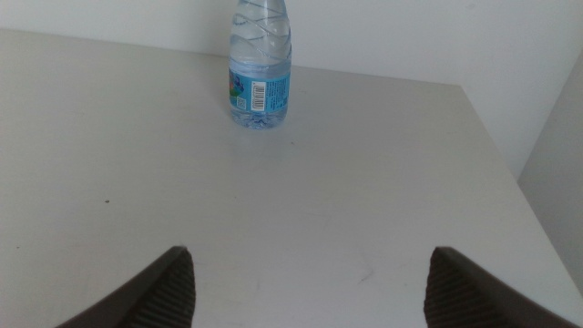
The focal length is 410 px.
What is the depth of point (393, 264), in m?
0.31
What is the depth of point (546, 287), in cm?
29.8
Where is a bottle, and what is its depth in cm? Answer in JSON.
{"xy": [260, 63], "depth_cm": 40.3}
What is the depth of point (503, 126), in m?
0.63
